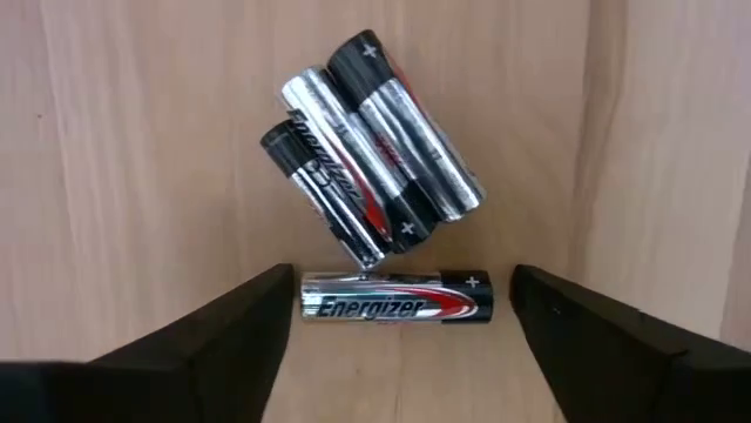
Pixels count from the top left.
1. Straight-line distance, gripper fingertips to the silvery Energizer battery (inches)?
0.7 inches
